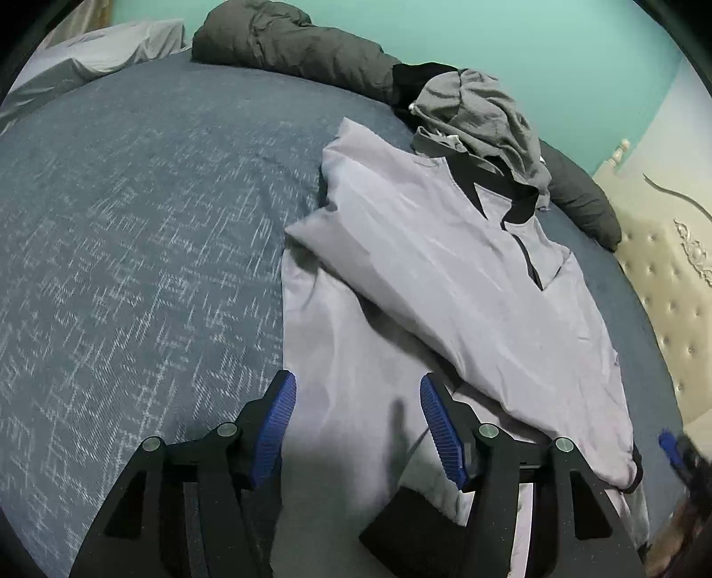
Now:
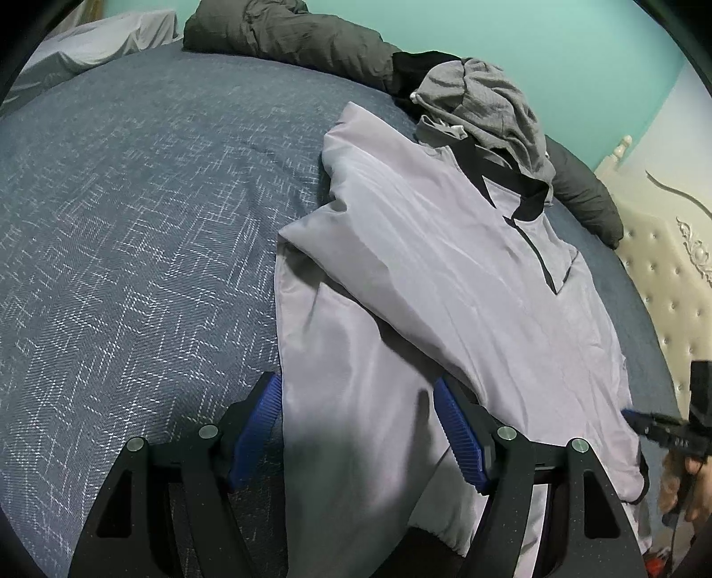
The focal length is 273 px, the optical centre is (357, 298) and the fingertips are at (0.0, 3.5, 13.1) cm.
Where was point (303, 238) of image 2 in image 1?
[303, 233]
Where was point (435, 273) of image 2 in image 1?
[419, 264]
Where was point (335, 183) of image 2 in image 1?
[330, 189]
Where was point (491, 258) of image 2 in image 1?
[473, 253]
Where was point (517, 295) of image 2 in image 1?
[498, 287]
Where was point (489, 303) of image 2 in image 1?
[470, 292]
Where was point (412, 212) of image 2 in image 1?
[395, 211]
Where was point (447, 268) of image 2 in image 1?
[428, 258]
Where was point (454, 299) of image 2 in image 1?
[434, 286]
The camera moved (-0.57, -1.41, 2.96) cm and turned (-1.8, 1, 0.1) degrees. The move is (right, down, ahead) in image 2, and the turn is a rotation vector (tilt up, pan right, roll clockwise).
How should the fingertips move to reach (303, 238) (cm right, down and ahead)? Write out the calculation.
In image 1: (303, 233)
Lens distortion: too large to triangulate
Estimated depth ~ 12.8 cm
Right of the camera = (x - centre x) * depth / focal length = (303 - 357) * 12.8 / 273 = -2.5 cm
Down from the camera = (y - centre y) * depth / focal length = (238 - 298) * 12.8 / 273 = -2.8 cm
Offset = (right, down, depth) - fingertips = (-2.5, -2.8, 12.8) - (0.0, 3.5, 13.1) = (-2.5, -6.3, -0.3) cm
Would closing now pinch that exact spot? no
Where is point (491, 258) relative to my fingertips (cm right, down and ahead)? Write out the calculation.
In image 1: (473, 253)
Lens distortion: too large to triangulate
Estimated depth ~ 19.1 cm
Right of the camera ~ 10.3 cm
Down from the camera ~ -3.1 cm
Offset = (right, down, depth) - fingertips = (10.3, -3.1, 19.1) - (0.0, 3.5, 13.1) = (10.3, -6.6, 6.0) cm
Would closing now pinch that exact spot? no
